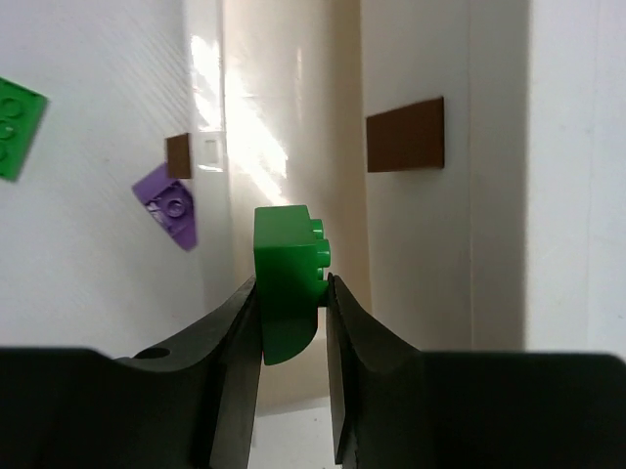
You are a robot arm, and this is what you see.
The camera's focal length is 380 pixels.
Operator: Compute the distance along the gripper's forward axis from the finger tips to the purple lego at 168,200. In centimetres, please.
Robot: 11.5 cm
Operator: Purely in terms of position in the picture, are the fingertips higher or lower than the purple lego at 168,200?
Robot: Lower
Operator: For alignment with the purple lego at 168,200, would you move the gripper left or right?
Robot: Left
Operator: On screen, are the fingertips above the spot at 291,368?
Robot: Yes
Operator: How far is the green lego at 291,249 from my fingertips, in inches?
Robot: 1.2 in
